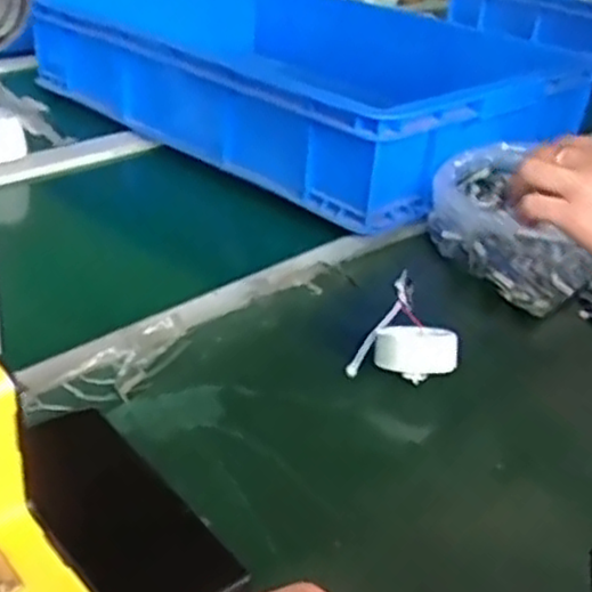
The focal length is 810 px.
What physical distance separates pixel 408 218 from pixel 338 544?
404mm

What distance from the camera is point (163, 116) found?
0.91 metres

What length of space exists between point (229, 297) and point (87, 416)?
18.4cm

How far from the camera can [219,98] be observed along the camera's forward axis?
0.81m

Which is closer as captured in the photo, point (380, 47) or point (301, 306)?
point (301, 306)

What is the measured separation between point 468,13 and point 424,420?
115.1 cm

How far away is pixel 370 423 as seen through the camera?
0.54m

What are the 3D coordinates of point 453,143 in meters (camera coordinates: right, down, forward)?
(0.153, -0.149, 0.793)

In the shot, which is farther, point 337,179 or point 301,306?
point 337,179

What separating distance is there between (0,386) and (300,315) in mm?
342

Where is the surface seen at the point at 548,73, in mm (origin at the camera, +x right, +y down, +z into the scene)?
(304, -268, 985)

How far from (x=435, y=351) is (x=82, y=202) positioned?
0.56 metres

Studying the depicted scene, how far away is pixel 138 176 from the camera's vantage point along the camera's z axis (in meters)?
0.92

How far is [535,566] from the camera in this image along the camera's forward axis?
42.4cm

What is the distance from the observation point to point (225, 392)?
1.775 feet

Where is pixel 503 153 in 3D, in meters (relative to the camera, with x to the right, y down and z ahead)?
(0.211, -0.145, 0.831)

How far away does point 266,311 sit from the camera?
61.5cm

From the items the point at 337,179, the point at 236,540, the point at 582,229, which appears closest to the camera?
the point at 236,540

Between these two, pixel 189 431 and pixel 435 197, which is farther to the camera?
pixel 435 197

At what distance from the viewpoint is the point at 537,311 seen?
669 millimetres

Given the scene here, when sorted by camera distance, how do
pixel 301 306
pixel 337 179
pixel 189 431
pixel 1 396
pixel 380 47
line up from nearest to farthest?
pixel 1 396 < pixel 189 431 < pixel 301 306 < pixel 337 179 < pixel 380 47

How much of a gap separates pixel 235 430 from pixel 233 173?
393mm

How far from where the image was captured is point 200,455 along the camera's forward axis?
0.48m
